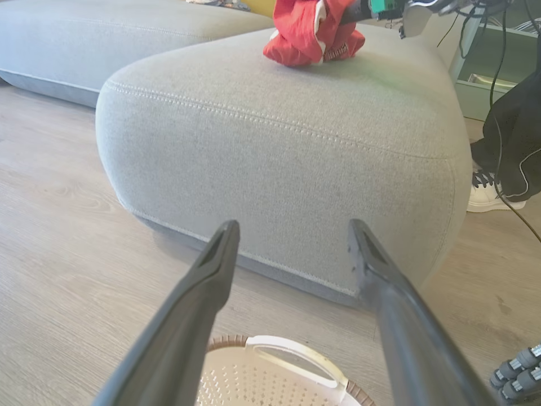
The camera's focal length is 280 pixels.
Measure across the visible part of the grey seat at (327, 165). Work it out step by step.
Real size ≈ 54.0 cm
Opposite edges: (108, 175), (470, 160)
Size in the image = √((470 − 108)² + (175 − 160)²) = 362 px
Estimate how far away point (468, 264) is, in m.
0.64
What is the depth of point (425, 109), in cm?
35.3
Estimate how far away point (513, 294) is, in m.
0.58
